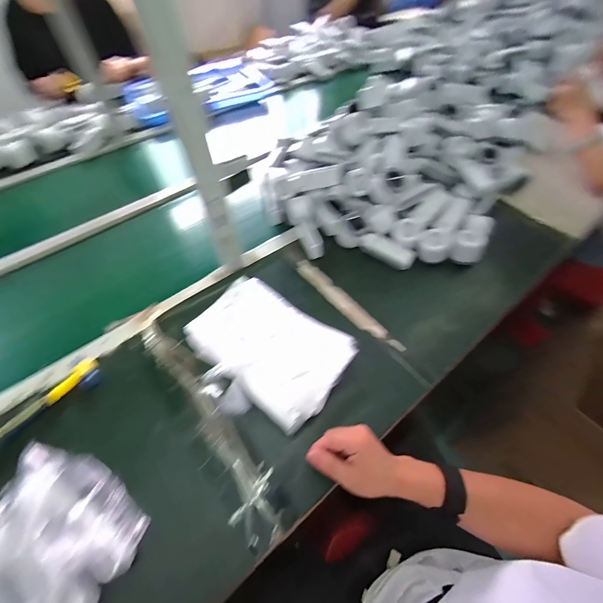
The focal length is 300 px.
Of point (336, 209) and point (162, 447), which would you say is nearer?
point (162, 447)

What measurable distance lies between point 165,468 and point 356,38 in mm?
1711

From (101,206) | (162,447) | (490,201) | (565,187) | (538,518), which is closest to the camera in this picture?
(538,518)

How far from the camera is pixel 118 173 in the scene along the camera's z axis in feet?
3.31

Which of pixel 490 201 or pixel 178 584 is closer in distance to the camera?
pixel 178 584

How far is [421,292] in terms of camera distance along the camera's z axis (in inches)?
24.88

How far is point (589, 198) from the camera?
0.84 meters

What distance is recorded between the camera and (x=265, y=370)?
45.2 cm

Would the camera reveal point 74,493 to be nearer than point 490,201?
Yes

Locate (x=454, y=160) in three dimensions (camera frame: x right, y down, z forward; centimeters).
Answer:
(37.3, -34.2, 72.3)

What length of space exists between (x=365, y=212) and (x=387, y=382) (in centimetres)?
39.5

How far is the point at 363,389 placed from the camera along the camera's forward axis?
524 millimetres

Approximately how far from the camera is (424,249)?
0.63 metres

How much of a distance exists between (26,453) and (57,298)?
3.014ft

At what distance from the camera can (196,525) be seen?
17.25 inches

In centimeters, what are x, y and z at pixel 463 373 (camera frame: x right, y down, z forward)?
(70.2, 31.3, 128.4)

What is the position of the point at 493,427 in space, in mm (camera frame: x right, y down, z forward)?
(816, 537, 1261)

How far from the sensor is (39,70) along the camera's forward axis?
1.16 meters

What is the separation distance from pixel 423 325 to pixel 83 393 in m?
0.61

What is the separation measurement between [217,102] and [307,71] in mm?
414

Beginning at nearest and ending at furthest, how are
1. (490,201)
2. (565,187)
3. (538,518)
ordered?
(538,518)
(490,201)
(565,187)

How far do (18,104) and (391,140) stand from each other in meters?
2.28

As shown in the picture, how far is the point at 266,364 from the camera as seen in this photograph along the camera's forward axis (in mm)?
456
